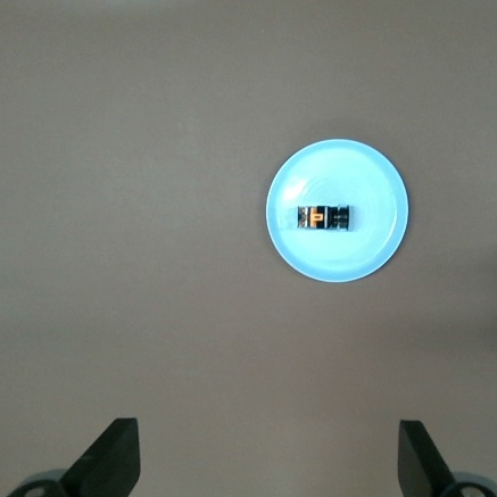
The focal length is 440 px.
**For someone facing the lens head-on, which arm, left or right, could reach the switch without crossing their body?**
Left.

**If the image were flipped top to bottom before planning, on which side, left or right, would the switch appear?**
Right.

